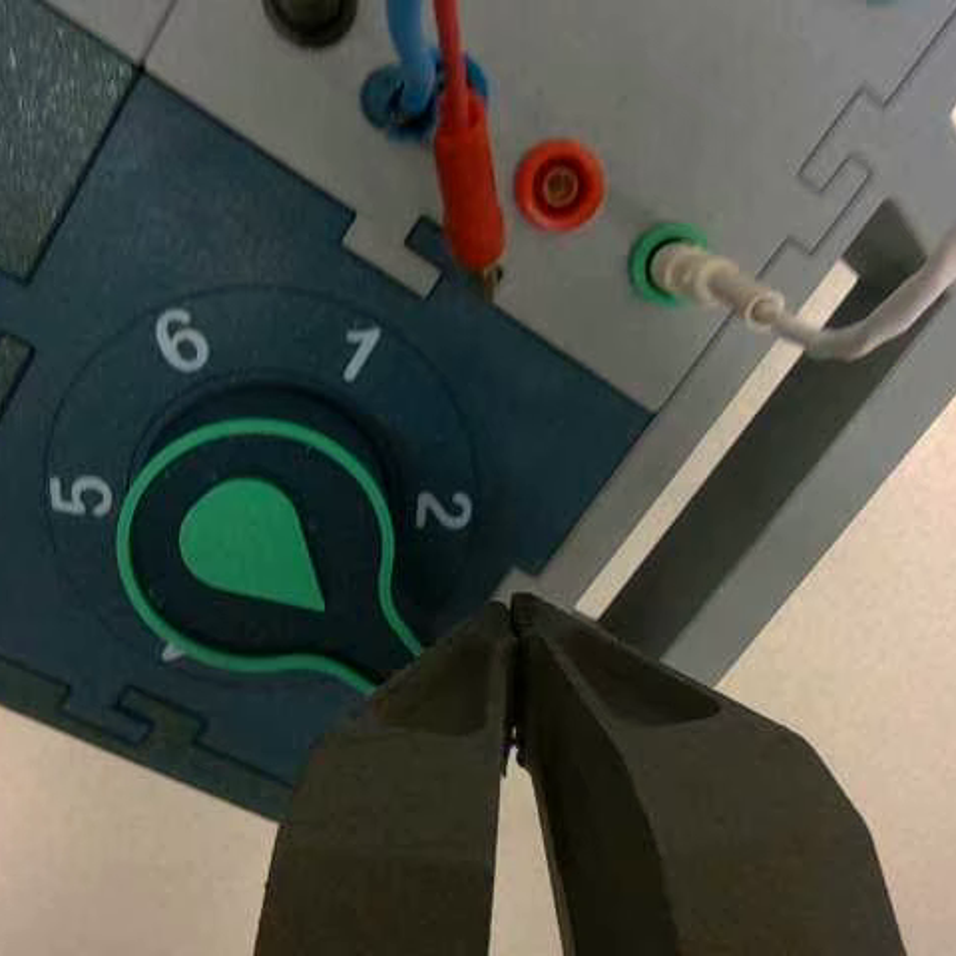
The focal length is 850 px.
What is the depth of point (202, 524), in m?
0.124
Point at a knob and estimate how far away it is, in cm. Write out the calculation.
Location: (249, 548)
Edges: (123, 579), (394, 523)
Apparent size = sqrt((394 - 123)^2 + (579 - 523)^2) = 277 px
Actual size ≈ 4.1 cm
Depth = focal length * actual size / apparent size = 850 * 4.1 / 277 = 12.6 cm
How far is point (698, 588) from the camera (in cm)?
16.7
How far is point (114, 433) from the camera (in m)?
0.139
